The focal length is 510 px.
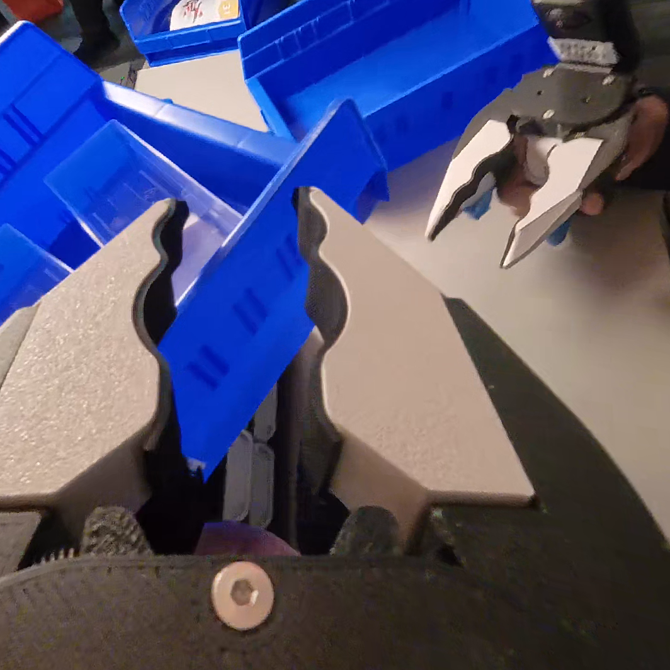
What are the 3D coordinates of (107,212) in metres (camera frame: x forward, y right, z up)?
(0.268, -0.134, 0.073)

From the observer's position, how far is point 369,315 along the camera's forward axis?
0.308ft

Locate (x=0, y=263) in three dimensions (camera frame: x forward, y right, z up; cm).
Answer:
(24.6, -18.4, 4.0)

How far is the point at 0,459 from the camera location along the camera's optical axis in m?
0.064

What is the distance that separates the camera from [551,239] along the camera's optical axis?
0.383m

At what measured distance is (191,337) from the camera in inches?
5.99

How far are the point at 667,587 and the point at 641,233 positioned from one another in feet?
1.492

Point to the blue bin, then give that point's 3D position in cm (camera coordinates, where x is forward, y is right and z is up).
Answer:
(239, 310), at (16.5, -3.3, 1.0)

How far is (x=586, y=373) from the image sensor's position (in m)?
0.424

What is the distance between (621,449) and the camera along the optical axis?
40.2cm

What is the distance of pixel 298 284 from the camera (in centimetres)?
18.6

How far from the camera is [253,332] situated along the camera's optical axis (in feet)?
0.586
